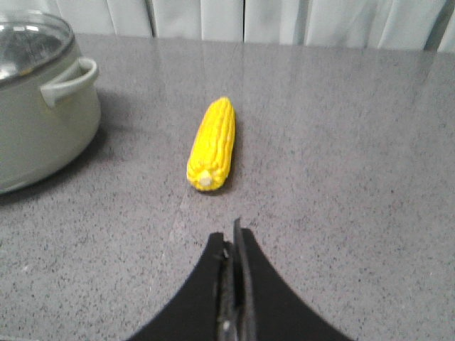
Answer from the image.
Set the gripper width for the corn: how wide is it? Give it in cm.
Roughly 4.5 centimetres.

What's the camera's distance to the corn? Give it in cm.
Depth: 37.9 centimetres.

